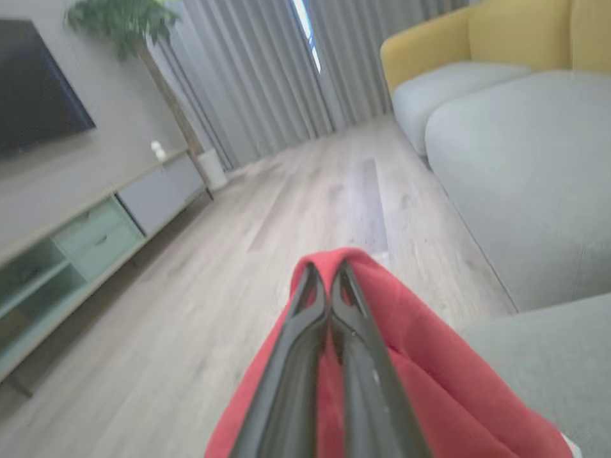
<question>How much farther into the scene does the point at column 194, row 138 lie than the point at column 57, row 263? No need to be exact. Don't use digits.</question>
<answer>one hundred forty-nine centimetres</answer>
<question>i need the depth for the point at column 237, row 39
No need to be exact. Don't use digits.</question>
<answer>three hundred twenty-three centimetres</answer>
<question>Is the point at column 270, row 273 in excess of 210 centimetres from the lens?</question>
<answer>no</answer>
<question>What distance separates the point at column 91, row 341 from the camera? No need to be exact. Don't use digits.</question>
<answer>one hundred forty-nine centimetres</answer>
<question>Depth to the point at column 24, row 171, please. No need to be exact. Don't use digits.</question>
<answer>one hundred eighty-three centimetres</answer>
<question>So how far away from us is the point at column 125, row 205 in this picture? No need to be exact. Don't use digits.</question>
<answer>one hundred ninety-five centimetres</answer>
